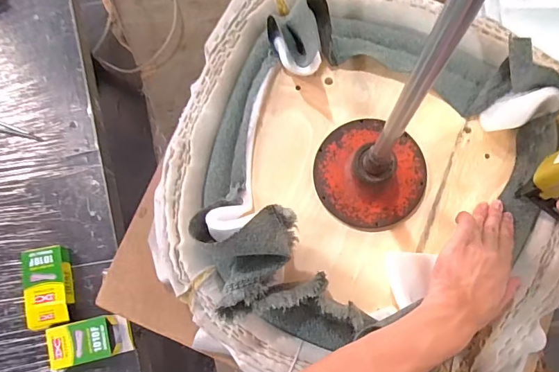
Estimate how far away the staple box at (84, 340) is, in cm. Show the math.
Opposite edges: (47, 353), (130, 330)
Real size ~ 16.2 cm
Size in the image = sqrt((130 - 47)**2 + (353 - 330)**2) = 86 px
Focal length ~ 420 px
Depth = focal length * real size / size in the image = 420 * 16.2 / 86 = 79.1 cm
